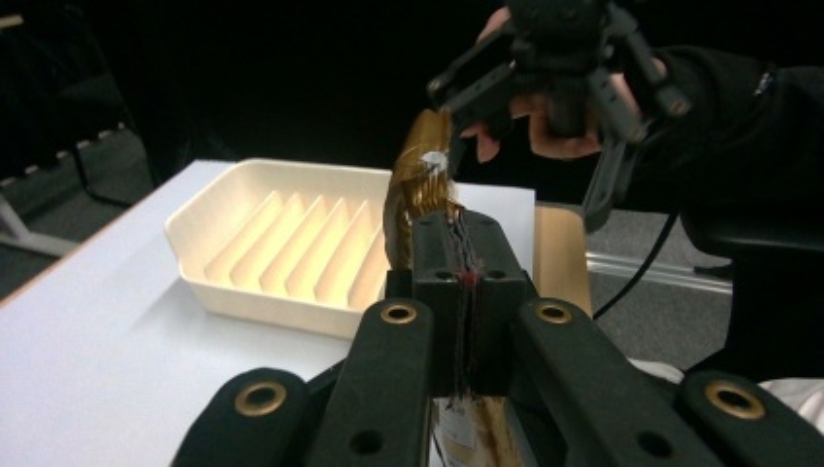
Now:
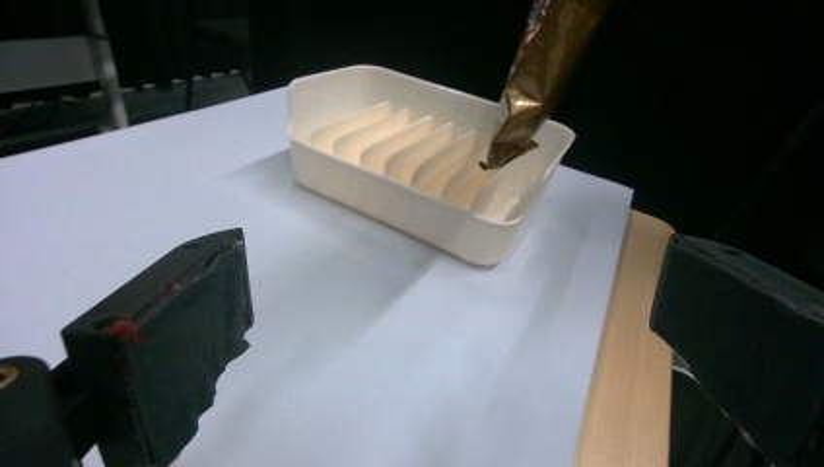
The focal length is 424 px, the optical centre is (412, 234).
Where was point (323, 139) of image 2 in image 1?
[217, 268]
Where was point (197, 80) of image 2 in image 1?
[83, 148]
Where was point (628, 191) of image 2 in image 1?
[530, 193]
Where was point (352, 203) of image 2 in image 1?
[269, 319]
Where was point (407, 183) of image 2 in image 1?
[311, 300]
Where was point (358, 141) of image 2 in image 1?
[253, 262]
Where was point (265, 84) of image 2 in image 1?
[158, 141]
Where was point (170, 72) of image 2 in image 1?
[50, 146]
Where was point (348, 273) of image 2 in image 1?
hidden
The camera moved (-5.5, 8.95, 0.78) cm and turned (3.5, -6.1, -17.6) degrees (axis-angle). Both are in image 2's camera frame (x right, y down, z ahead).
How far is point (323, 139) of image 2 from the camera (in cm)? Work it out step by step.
Match in image 1: (217, 268)
Lens distortion: small
Without the rotation = (217, 268) rotated by (-3.5, 6.1, 17.6) degrees = (263, 240)
Disparity in y = 240 - 139 = 101 px
Pixels from centre = 240 - 234 = 6 px
Depth = (focal length * move down - pixels from centre * move ahead) / disparity = (424 * 8.95 - 6 * 0.78) / 101 = (3794.8 - 4.68) / 101 = 3790.12 / 101 = 37.5 cm
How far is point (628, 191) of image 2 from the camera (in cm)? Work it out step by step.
Match in image 1: (530, 193)
Lens distortion: small
Without the rotation = (530, 193) rotated by (-3.5, 6.1, 17.6) degrees = (583, 264)
Disparity in y = 264 - 191 = 73 px
Pixels from centre = 264 - 234 = 30 px
Depth = (focal length * move down - pixels from centre * move ahead) / disparity = (424 * 8.95 - 30 * 0.78) / 73 = (3794.8 - 23.4) / 73 = 3771.4 / 73 = 51.7 cm
